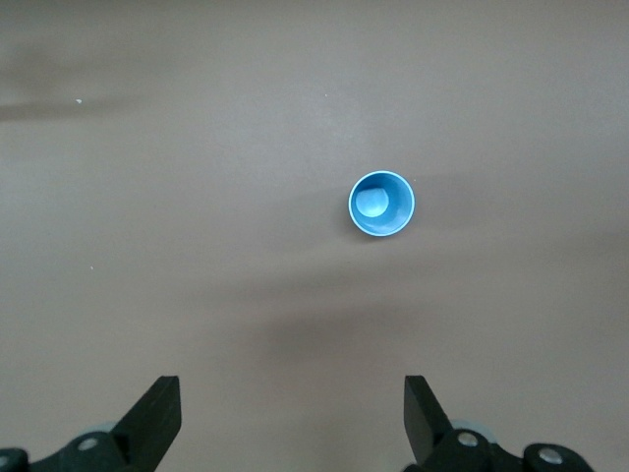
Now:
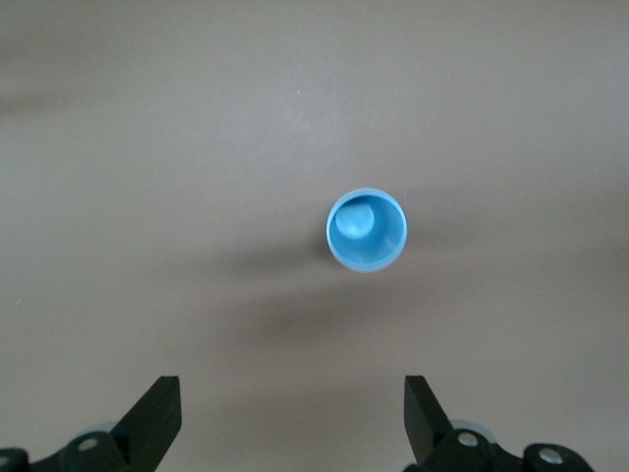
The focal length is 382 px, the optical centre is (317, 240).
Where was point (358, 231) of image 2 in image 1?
[374, 211]
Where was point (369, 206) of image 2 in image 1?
[384, 190]
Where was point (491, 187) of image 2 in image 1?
[490, 174]
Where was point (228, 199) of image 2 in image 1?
[266, 182]
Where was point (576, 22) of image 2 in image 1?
[561, 35]
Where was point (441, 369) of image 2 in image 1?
[447, 335]
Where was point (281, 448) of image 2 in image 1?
[305, 403]
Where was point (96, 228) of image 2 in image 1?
[157, 206]
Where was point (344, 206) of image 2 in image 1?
[363, 189]
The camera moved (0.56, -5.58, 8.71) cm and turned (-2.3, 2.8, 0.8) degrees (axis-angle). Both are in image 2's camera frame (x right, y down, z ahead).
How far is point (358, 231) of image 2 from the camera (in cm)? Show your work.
Match in image 1: (374, 211)
Lens distortion: small
Without the rotation = (374, 211) rotated by (2.3, -2.8, -0.8) degrees = (355, 195)
Disparity in y = 195 − 231 = -36 px
Pixels from centre = 195 − 240 = -45 px
Depth = (focal length × move down − pixels from centre × move ahead) / disparity = (382 × (-5.58) − (-45) × 8.71) / (-36) = (-2131.56 − (-391.95)) / (-36) = -1739.61 / (-36) = 48.3 cm
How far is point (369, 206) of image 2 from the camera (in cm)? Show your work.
Match in image 1: (384, 190)
Lens distortion: small
Without the rotation = (384, 190) rotated by (2.3, -2.8, -0.8) degrees = (364, 174)
Disparity in y = 174 − 206 = -32 px
Pixels from centre = 174 − 240 = -66 px
Depth = (focal length × move down − pixels from centre × move ahead) / disparity = (382 × (-5.58) − (-66) × 8.71) / (-32) = (-2131.56 − (-574.86)) / (-32) = -1556.7 / (-32) = 48.6 cm
